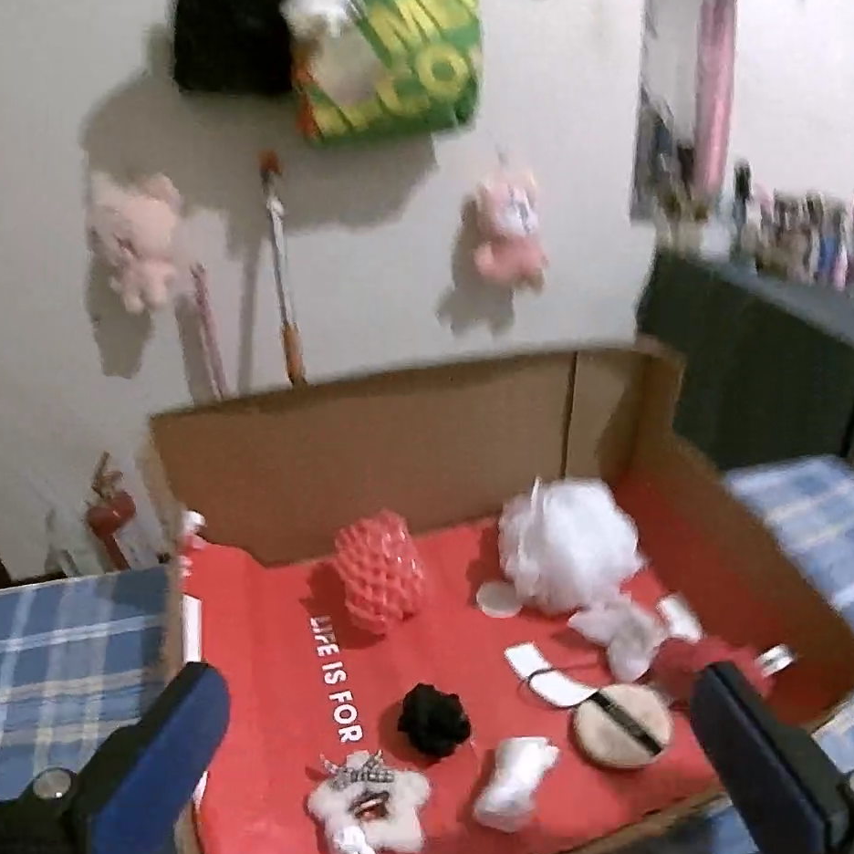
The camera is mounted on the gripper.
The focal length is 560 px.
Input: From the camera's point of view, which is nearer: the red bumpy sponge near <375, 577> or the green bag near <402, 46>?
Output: The red bumpy sponge.
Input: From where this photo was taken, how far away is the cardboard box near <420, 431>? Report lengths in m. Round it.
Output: About 0.36 metres.
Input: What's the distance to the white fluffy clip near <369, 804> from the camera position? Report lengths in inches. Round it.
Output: About 10 inches.
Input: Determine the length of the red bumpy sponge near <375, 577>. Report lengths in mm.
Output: About 70 millimetres.
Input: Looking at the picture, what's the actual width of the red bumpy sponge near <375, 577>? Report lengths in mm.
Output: About 50 millimetres.
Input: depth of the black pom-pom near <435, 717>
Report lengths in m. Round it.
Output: About 0.27 metres.
